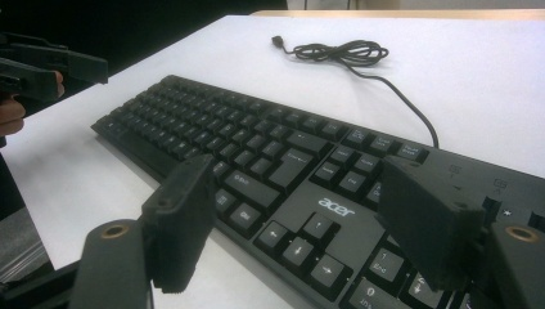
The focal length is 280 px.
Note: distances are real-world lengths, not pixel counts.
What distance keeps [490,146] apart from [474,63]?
0.128 metres

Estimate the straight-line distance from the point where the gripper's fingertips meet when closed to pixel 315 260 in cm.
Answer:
6.5

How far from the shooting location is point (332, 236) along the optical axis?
6.22 inches

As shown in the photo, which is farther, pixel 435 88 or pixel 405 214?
pixel 435 88

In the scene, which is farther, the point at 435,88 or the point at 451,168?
the point at 435,88

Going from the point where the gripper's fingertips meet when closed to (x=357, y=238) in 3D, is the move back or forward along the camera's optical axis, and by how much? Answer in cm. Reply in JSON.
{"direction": "forward", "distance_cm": 4.0}

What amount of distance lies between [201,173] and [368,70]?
0.949ft

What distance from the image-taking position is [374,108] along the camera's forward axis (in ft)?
0.868

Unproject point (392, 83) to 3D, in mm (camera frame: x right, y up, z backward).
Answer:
(125, 74, -289)

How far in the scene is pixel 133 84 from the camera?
45.7cm

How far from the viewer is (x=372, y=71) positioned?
31.8cm

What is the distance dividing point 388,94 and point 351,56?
0.084m

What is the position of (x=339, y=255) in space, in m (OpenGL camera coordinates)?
(0.036, -0.054, -0.148)

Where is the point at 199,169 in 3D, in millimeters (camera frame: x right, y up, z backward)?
(-23, -5, -87)

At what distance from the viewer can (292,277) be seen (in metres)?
0.148

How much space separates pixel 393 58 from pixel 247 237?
0.904 ft

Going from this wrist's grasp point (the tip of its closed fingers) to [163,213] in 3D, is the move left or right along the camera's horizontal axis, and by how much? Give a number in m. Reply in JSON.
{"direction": "left", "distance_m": 0.034}

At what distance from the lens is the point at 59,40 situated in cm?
49.8

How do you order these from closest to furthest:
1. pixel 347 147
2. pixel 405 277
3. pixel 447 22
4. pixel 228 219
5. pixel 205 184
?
pixel 205 184
pixel 405 277
pixel 228 219
pixel 347 147
pixel 447 22

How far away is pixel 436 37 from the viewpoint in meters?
0.340

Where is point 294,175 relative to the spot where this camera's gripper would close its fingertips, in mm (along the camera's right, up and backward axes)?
(7, -8, -82)

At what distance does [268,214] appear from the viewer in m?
0.180

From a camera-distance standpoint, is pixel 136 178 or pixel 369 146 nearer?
pixel 369 146

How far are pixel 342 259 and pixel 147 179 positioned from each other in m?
0.197

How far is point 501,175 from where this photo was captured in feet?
0.518

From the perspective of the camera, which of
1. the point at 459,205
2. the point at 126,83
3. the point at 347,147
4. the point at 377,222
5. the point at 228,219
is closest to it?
the point at 459,205

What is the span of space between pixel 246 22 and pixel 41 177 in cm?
45.2
